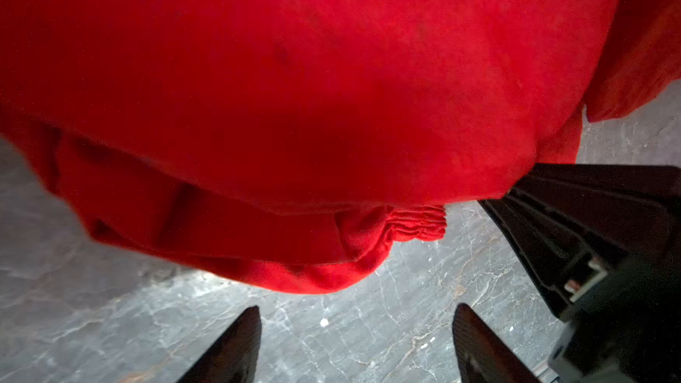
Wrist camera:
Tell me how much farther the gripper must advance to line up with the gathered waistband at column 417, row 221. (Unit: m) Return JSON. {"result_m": 0.050}
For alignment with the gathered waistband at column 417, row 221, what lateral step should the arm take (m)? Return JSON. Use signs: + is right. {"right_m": 0.033}
